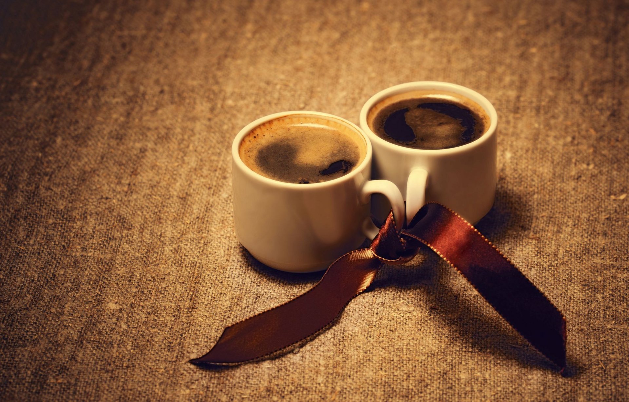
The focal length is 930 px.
> Could you tell me the width of the white ceramic mug at (306, 208) in m? A rough figure will do.
approx. 0.07m
> What's your best estimate of how long the cup rim at (429, 87) is in m? A rough figure will do.
approx. 0.07m
> Depth reading at the white ceramic mug at (306, 208) in m? A rough figure will do.
approx. 0.40m
> How long is the black coffee at (302, 149) in reality in m? A rough figure will do.
approx. 0.06m
